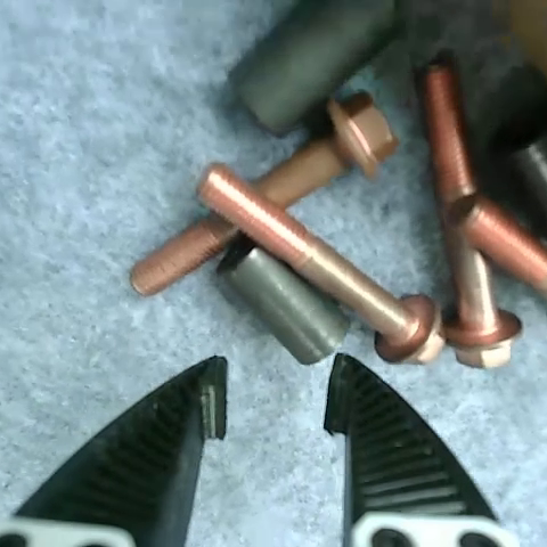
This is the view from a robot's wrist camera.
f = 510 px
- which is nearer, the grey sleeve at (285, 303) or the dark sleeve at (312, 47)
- the dark sleeve
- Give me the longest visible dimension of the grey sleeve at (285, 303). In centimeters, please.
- approximately 3.7cm
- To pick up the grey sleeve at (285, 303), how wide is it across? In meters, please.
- approximately 0.014m
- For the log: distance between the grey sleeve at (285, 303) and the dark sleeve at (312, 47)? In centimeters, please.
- approximately 5.6cm
